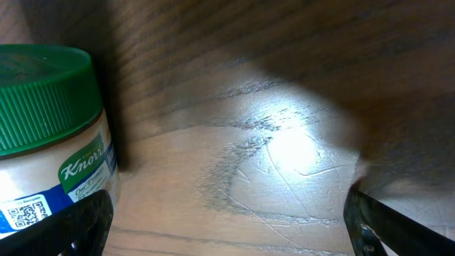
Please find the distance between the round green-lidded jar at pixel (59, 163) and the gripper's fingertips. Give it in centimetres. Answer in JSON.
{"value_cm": 6.5}
